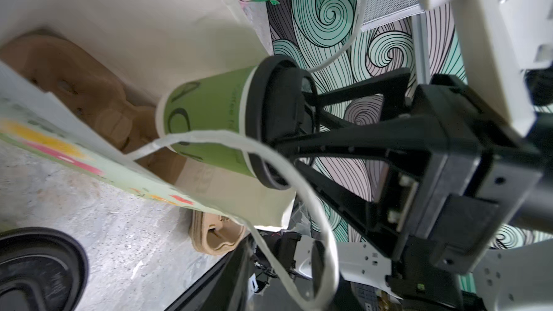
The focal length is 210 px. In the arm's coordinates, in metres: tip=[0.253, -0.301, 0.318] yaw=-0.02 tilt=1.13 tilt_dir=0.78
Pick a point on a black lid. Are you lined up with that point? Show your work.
Black lid: pixel (38, 267)
Spot straight below the gripper: (71, 211)
Gap right in the image ≈ -0.040 m
Gap up in the image ≈ -0.028 m
Image right, in the arm's axes = (cos(yaw), sin(yaw)) = (cos(-0.02), sin(-0.02)) = (1.000, -0.020)
Image up, in the arm's axes = (-sin(yaw), cos(yaw)) = (0.020, 1.000)
Move = gap right × image right + gap up × image up = -0.040 × (1.000, -0.020) + (-0.028) × (0.020, 1.000) = (-0.041, -0.027) m
Target = tip + move = (0.253, -0.301) + (-0.041, -0.027) = (0.212, -0.328) m
Length of the move = √((-0.041)² + (-0.027)²) = 0.049 m
Lined up (within 0.02 m)? 0.049 ≥ 0.02, so no
